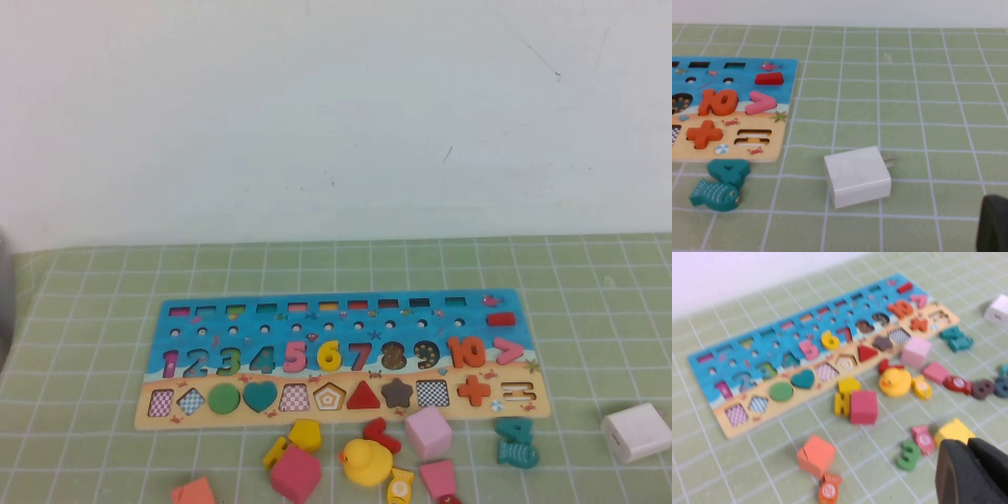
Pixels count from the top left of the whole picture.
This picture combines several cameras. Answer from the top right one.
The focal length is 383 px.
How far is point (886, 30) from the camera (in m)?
0.59
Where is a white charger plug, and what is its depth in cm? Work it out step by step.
Pixel: (858, 177)
Opposite edges: (829, 182), (887, 169)
Size in pixels = √((887 - 829)² + (182 - 169)²) = 59 px
Real size ≈ 5.4 cm
Depth = focal length · real size / size in pixels = 383 · 5.4 / 59 = 35.1 cm
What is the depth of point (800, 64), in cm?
52.0
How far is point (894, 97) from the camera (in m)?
0.47
